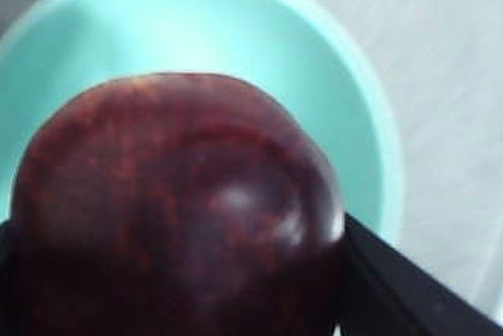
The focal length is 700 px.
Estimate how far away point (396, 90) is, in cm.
26.3
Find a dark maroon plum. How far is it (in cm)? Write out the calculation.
Position in the image: (179, 222)
Opposite edges: (16, 255), (342, 255)
Apparent size = 342 - 16 = 326 px
Real size: about 5.0 cm
Depth = focal length * real size / apparent size = 700 * 5.0 / 326 = 10.7 cm
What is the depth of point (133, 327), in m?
0.099
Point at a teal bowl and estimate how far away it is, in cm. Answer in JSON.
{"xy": [165, 10], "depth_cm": 22.1}
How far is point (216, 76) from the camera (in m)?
0.118
